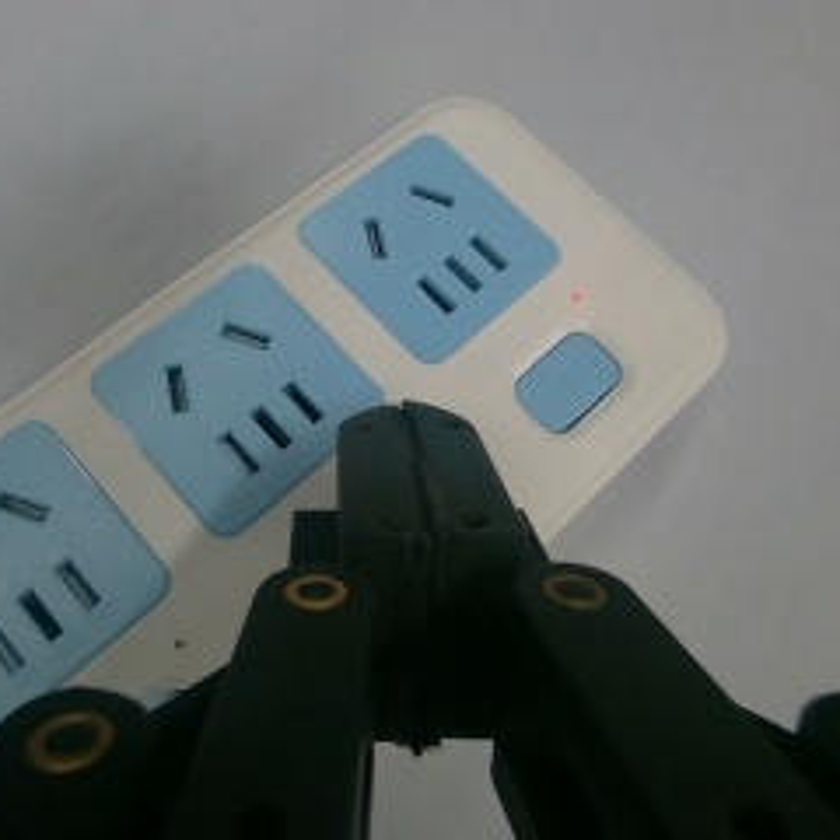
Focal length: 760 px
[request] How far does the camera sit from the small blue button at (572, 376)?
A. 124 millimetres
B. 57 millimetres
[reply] A. 124 millimetres
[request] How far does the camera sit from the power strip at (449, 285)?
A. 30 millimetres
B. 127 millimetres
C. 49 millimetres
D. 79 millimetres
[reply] B. 127 millimetres
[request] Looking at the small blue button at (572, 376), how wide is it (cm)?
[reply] 1.1 centimetres
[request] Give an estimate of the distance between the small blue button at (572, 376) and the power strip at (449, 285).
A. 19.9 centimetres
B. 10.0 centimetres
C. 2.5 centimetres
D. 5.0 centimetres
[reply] C. 2.5 centimetres
